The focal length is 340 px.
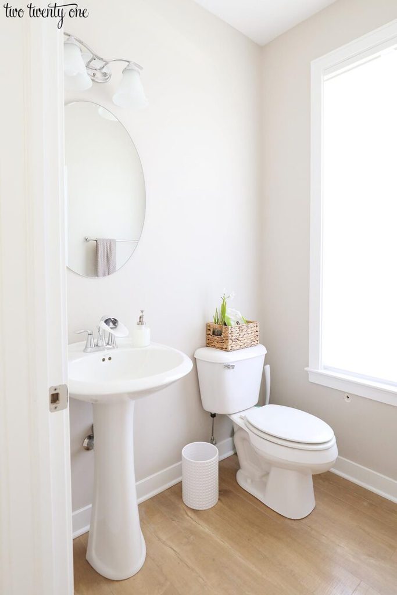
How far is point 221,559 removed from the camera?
1.43m

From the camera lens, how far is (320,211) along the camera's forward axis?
6.70 ft

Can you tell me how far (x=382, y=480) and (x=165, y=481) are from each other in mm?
1171

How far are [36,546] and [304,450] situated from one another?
3.85 feet

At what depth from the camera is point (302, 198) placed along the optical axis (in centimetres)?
214

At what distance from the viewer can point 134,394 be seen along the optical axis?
1.14m

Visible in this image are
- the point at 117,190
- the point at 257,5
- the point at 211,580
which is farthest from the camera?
the point at 257,5

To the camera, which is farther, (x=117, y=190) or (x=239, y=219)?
(x=239, y=219)

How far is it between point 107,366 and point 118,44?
1476 millimetres

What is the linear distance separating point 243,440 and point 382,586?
822 mm

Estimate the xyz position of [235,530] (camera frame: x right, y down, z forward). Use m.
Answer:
(0.17, 1.08, 1.60)

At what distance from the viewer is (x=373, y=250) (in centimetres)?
187

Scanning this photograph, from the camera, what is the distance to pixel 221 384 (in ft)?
6.22

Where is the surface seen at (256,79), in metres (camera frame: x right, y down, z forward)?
(0.39, -1.46, 2.30)

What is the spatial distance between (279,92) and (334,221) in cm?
94

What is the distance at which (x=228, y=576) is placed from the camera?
1.36 m

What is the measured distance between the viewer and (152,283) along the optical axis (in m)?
1.79

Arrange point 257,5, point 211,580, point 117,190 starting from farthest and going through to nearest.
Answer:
1. point 257,5
2. point 117,190
3. point 211,580

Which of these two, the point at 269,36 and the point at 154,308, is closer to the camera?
the point at 154,308

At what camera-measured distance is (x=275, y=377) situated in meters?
2.38

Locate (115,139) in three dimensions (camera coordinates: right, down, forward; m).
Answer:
(-0.39, -0.74, 1.61)

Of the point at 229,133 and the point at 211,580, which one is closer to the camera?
the point at 211,580

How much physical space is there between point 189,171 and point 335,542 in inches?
77.1
